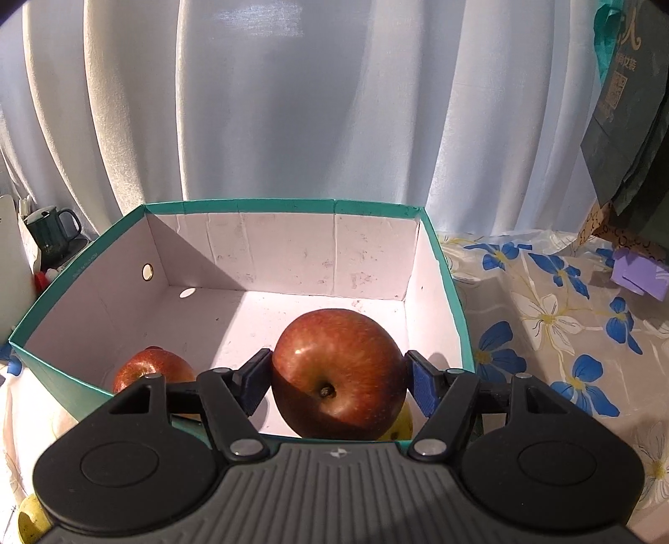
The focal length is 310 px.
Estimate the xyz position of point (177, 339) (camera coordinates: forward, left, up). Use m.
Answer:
(0.275, 0.157, -0.057)

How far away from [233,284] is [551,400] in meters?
0.317

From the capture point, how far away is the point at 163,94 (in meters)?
0.296

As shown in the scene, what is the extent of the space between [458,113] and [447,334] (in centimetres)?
31.0

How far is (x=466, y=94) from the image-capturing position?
317 millimetres

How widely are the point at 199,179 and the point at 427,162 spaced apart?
0.305 meters

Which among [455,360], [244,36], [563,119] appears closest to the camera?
[455,360]

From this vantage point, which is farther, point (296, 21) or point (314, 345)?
point (296, 21)

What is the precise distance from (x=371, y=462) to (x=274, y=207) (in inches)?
9.90

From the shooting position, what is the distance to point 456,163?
38.0 centimetres

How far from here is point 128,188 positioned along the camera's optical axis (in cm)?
36.3

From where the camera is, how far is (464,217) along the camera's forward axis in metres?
0.427

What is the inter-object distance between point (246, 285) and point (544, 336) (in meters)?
0.331

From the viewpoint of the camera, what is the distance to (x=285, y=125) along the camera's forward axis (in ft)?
1.144

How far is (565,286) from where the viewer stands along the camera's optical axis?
0.348 metres

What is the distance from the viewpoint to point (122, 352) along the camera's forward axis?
25.3cm

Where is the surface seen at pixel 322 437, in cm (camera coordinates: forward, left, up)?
(10.9, 0.6, -5.9)

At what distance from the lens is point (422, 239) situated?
0.257 metres

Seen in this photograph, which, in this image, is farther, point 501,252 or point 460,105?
point 501,252

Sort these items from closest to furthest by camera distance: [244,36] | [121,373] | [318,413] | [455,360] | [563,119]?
[318,413]
[455,360]
[121,373]
[244,36]
[563,119]

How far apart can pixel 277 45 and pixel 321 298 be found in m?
0.300

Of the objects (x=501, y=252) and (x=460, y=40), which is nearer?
(x=460, y=40)

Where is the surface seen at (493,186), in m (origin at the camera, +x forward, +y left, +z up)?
(0.391, -0.222, 0.135)
